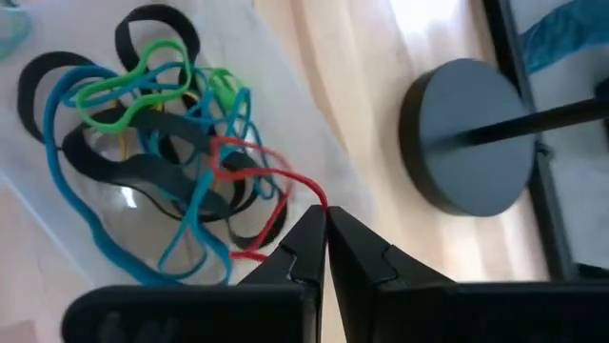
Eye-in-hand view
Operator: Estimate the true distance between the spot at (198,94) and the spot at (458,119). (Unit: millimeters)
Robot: 225 mm.
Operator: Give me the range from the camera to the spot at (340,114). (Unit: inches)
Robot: 10.5 in.
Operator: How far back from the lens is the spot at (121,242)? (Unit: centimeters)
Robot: 19.1 cm.
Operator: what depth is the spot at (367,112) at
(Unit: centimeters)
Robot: 27.7 cm.
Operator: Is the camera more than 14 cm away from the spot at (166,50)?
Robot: Yes.
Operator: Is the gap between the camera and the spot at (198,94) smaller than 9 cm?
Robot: No.
